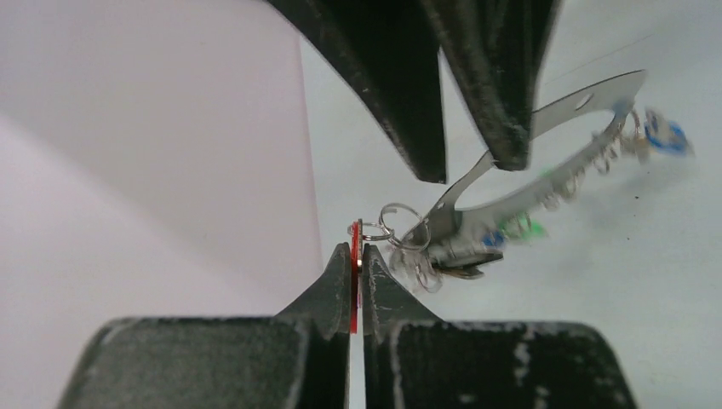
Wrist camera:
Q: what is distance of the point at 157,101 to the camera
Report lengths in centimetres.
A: Roughly 65.9 centimeters.
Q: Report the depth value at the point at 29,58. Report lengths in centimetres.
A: Around 56.7 centimeters.
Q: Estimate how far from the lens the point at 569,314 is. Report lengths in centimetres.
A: That's 35.3 centimeters.
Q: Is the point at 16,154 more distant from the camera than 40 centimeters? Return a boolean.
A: true
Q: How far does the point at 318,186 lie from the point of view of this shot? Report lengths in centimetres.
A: The depth is 77.6 centimeters.
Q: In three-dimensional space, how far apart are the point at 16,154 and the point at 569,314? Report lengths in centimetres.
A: They're about 75.6 centimeters apart.
